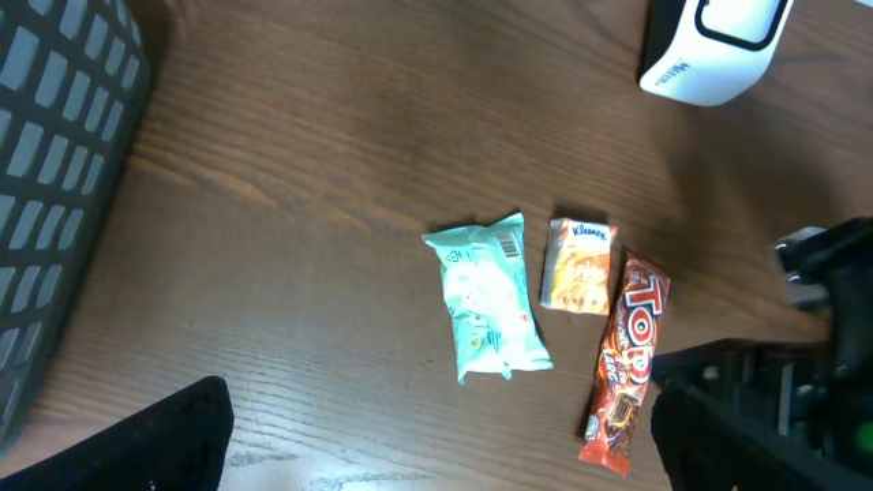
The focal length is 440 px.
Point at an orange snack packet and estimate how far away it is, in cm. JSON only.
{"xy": [574, 292], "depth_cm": 34.8}
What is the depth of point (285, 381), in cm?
33.8
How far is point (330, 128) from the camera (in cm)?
35.3
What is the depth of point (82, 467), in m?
0.061
